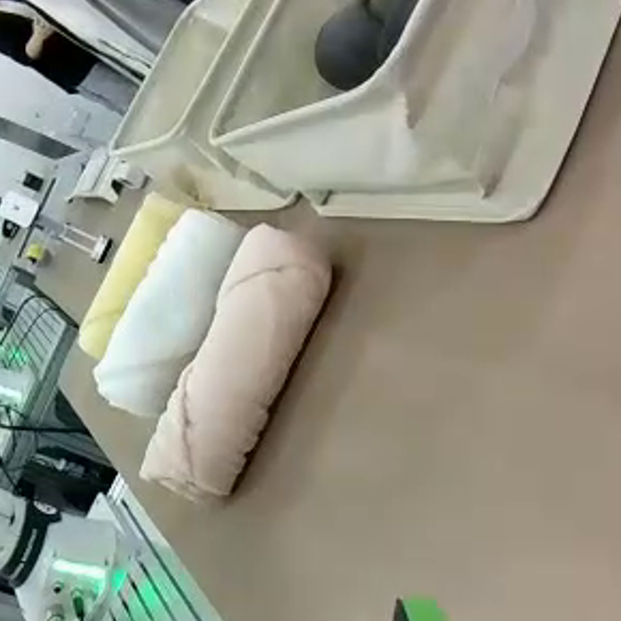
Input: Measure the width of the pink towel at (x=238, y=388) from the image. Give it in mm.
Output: I'd put it at 69 mm.
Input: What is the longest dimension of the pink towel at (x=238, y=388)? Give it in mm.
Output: 214 mm.
